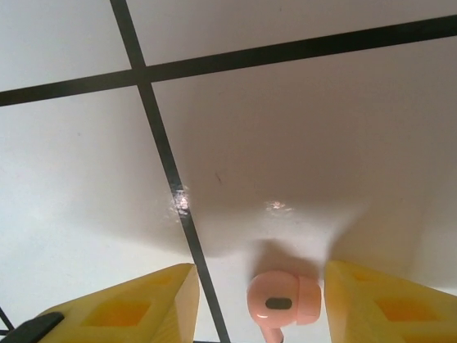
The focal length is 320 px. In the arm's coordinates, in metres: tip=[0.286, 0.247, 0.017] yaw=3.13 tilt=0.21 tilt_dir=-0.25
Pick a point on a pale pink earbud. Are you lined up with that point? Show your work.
Pale pink earbud: at (282, 299)
Going straight down, the gripper lands at: (260, 278)
Error right in the picture ~ 0.007 m
Error up in the picture ~ -0.002 m
Picture right, in the arm's axes = (cos(yaw), sin(yaw)) = (cos(3.13), sin(3.13)) = (-1.000, 0.012)
Picture up, in the arm's axes = (-sin(yaw), cos(yaw)) = (-0.012, -1.000)
Move = error right * picture right + error up * picture up = 0.007 * (-1.000, 0.012) + (-0.002) * (-0.012, -1.000) = (-0.007, 0.002) m
New position = tip + move = (0.286, 0.247) + (-0.007, 0.002) = (0.279, 0.249) m
Distance to move = sqrt((-0.007)**2 + 0.002**2) = 0.007 m
Lined up (within 0.02 m)? 0.007 < 0.02, so yes
